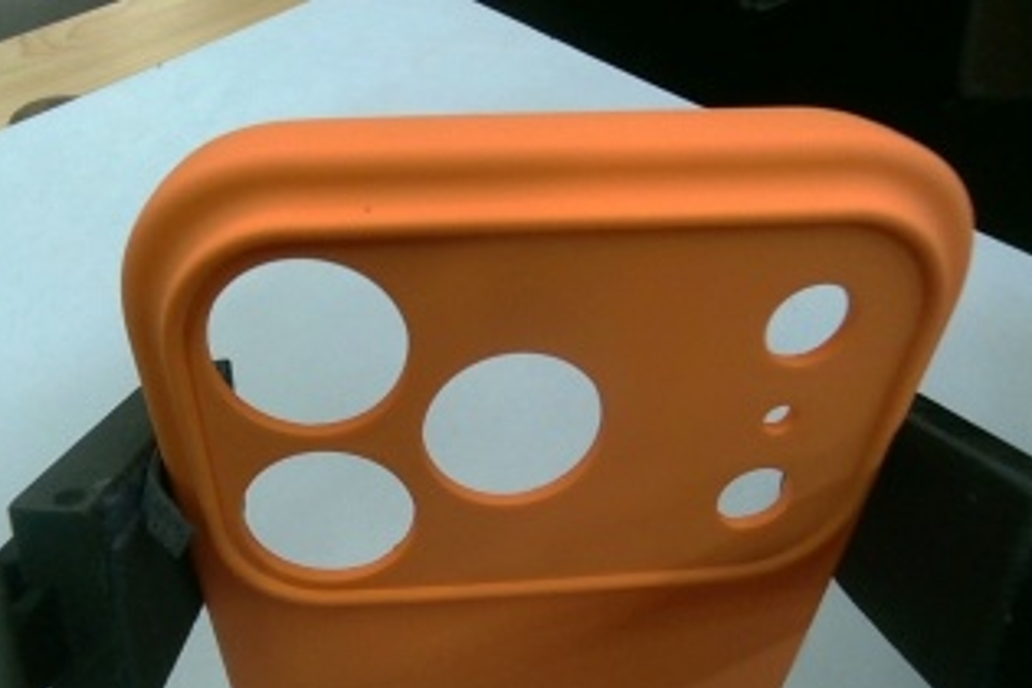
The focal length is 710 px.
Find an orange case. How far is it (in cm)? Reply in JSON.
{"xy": [558, 647], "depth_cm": 8.1}
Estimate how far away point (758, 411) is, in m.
0.067
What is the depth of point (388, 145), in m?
0.051
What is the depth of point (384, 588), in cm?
7.7
